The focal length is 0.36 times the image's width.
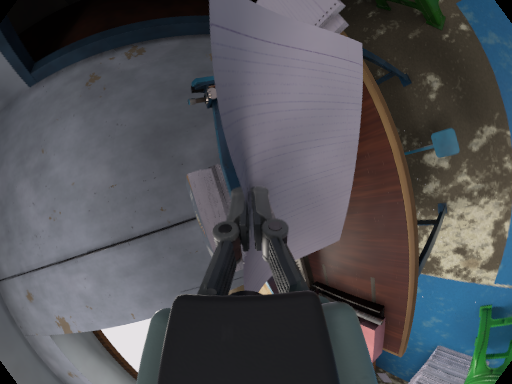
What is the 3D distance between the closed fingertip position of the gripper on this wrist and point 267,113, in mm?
77

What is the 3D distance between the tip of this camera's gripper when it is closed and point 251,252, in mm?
66

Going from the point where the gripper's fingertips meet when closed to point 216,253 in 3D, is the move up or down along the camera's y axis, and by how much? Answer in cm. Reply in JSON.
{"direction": "down", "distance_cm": 1.7}

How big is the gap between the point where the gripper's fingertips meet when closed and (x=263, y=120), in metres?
0.071

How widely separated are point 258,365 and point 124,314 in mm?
1101

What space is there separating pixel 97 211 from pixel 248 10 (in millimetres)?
943

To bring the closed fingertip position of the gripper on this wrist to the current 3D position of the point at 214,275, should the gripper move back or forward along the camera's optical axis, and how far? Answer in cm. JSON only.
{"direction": "back", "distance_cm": 6.1}

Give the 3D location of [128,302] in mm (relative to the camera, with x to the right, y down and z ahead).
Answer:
(-643, 557, 656)

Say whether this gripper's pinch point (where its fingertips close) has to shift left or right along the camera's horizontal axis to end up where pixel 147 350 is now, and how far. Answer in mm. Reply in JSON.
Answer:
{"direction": "left", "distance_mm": 28}

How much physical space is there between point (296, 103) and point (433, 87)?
3.184ft

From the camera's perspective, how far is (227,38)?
7.7 cm

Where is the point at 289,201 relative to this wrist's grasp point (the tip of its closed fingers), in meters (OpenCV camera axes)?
(0.041, -0.003, 0.064)

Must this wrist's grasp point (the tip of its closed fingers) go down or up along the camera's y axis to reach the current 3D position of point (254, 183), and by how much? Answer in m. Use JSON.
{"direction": "up", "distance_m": 0.021}

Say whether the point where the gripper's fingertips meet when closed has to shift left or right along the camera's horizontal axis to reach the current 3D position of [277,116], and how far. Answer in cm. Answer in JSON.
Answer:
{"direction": "right", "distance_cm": 2.2}

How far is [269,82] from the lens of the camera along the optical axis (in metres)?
0.126

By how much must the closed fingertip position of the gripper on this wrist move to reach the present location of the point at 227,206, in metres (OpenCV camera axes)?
(-0.077, 0.028, 0.382)

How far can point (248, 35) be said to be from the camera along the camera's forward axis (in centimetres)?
9.1

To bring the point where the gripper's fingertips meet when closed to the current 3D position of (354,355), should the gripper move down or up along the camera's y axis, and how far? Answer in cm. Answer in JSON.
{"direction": "down", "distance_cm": 3.1}

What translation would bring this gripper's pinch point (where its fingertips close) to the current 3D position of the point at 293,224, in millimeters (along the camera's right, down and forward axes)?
(50, 27, 88)

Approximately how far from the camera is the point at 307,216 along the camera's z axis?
0.229 meters
